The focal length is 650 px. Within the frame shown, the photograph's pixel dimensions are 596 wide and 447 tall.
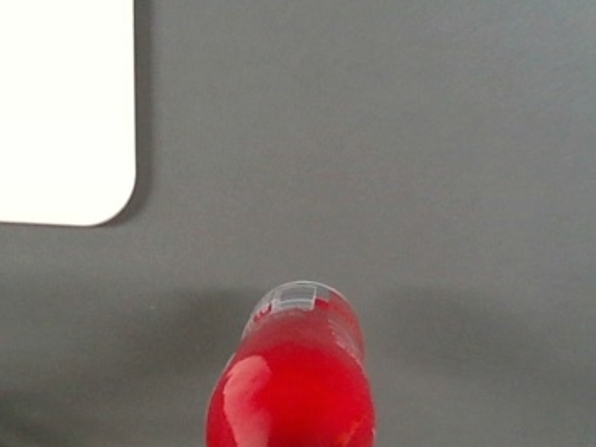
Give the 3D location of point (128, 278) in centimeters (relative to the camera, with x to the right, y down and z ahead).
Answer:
(-10.9, 3.6, 41.5)

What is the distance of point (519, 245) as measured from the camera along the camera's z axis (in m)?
0.406

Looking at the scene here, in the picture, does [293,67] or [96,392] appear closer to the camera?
[293,67]

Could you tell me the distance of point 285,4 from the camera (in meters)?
0.387

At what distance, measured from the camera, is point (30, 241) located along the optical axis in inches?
16.23

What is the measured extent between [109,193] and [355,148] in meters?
0.154

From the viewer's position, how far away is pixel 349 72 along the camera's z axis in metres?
0.392

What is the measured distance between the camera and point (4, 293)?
418 mm

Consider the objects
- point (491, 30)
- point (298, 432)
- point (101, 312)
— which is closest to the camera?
point (298, 432)

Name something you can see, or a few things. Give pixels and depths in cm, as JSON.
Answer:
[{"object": "coke bottle", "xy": [282, 436], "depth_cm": 15.4}]

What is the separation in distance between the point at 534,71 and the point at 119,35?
0.803ft

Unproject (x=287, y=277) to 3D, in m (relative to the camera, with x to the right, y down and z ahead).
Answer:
(-0.007, 0.035, 0.412)

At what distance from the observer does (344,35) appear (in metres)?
0.389

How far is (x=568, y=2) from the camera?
0.383 metres

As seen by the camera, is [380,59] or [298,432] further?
[380,59]

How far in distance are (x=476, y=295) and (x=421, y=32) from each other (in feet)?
0.540

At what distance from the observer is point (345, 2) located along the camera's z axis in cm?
38.6

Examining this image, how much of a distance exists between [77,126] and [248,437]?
29.3cm
